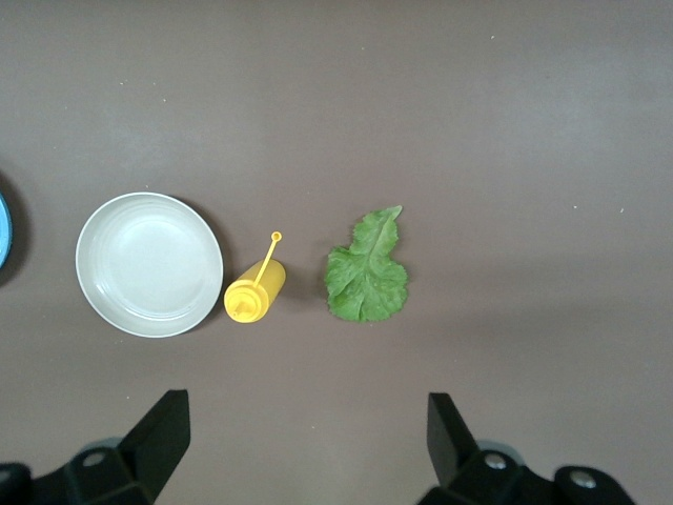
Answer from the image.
> With fingertips that can travel 7 in in a straight line, would the gripper fail to reach the lettuce leaf at pixel column 365, row 283? Yes or no?
yes
> right or left: where does the yellow squeeze bottle at pixel column 250, row 295 have to go to get to the lettuce leaf at pixel column 365, row 283?
right
> Does 6 in of forward motion undershoot the yellow squeeze bottle at pixel column 250, row 295, in terms of where the gripper's fingertips end up? Yes or no?
yes
